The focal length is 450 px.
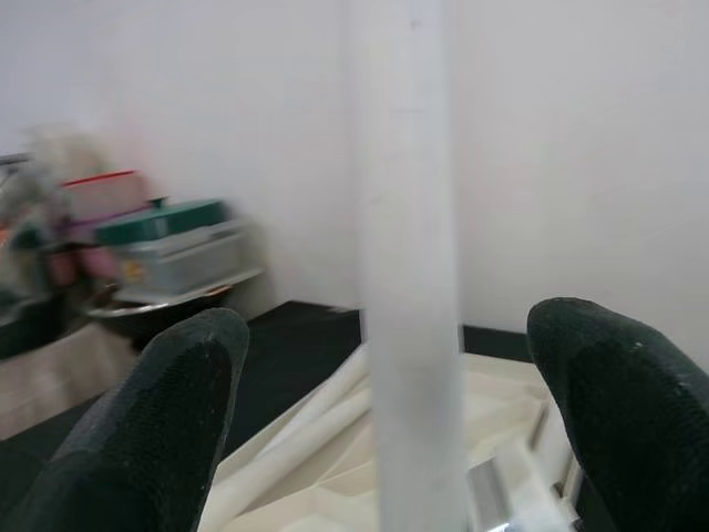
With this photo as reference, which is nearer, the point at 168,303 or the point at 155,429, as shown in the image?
the point at 155,429

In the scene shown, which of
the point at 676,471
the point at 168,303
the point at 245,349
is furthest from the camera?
the point at 168,303

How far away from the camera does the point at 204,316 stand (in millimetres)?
90

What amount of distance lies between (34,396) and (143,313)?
1.100 ft

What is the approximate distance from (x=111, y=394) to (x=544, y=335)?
0.265ft

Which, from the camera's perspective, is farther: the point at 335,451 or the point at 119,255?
the point at 119,255

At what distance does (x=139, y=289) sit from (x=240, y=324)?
0.925 metres

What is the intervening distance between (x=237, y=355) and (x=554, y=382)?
2.55 inches

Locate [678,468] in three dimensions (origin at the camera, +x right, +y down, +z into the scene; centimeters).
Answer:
(4.3, 2.7, 6.0)

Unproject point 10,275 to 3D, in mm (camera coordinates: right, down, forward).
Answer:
(-741, 14, 945)

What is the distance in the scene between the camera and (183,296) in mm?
911

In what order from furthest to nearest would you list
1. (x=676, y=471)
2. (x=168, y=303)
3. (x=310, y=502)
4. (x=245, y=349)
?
(x=168, y=303) > (x=310, y=502) > (x=245, y=349) > (x=676, y=471)

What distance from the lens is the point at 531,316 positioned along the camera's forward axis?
0.101m

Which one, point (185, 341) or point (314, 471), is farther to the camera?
point (314, 471)

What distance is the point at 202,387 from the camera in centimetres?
7.4

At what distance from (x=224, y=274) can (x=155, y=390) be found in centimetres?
96.3

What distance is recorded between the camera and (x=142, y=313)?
87.8cm

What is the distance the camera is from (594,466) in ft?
0.255

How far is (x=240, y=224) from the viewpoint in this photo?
1013mm

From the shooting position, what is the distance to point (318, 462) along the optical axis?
19.59 inches

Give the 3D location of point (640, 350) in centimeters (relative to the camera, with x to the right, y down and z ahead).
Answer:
(4.4, 1.3, 7.0)

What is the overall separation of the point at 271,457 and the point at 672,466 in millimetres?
467

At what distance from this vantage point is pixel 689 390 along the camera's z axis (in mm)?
61
